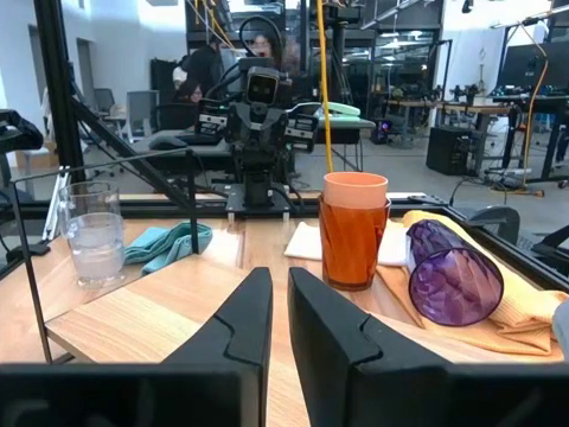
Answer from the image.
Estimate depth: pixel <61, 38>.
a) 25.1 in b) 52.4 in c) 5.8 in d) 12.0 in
a) 25.1 in
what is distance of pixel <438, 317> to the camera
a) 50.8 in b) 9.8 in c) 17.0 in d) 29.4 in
c) 17.0 in
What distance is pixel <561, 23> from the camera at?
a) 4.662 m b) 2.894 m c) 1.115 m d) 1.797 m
a) 4.662 m
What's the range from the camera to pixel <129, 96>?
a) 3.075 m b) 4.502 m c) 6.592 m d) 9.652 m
b) 4.502 m
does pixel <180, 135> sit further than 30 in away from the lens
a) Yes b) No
a) Yes
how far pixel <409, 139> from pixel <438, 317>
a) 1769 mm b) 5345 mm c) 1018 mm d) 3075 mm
b) 5345 mm
